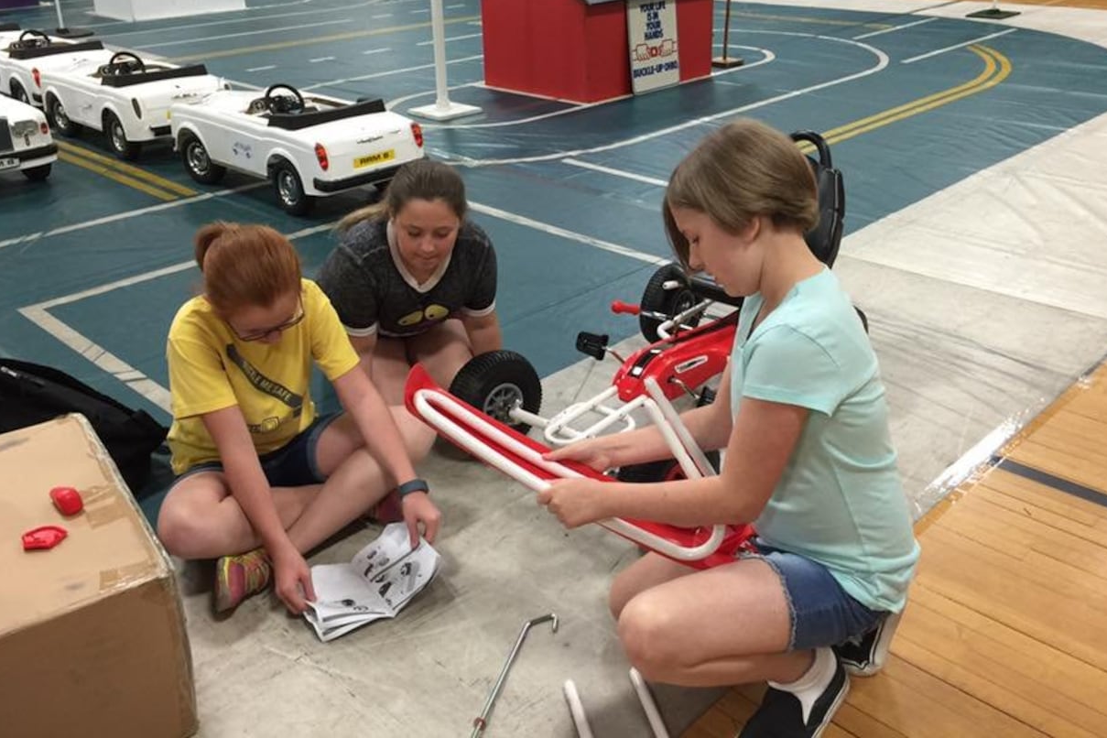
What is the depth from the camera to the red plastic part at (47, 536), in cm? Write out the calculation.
Edges: (21, 540), (67, 535)
Actual size across the view ≈ 9.6 cm
Size in the image = √((67 - 21)² + (540 - 535)²) = 46 px
Focal length ≈ 1010 px
Depth = focal length · actual size / size in the image = 1010 · 9.6 / 46 = 210.8 cm
